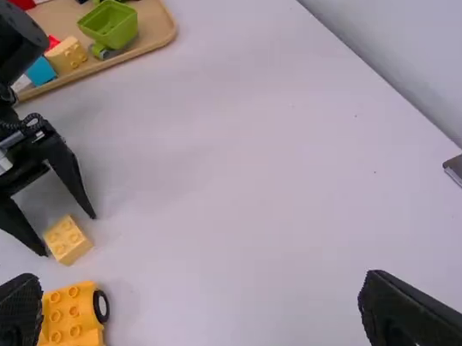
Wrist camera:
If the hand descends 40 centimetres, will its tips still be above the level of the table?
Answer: Nope.
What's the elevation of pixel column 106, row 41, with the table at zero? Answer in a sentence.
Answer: Relative to the table, the height of pixel column 106, row 41 is 3.6 centimetres.
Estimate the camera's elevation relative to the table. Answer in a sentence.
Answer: The lens's height over the table is 30.4 centimetres.
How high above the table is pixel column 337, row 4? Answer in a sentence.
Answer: Measured up from the table, pixel column 337, row 4 is at 1.7 centimetres.
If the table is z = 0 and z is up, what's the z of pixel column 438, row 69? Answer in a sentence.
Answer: Measured up from the table, pixel column 438, row 69 is at 3.4 centimetres.
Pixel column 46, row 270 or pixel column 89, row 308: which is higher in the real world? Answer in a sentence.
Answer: Of pixel column 46, row 270 and pixel column 89, row 308, pixel column 89, row 308 is higher.
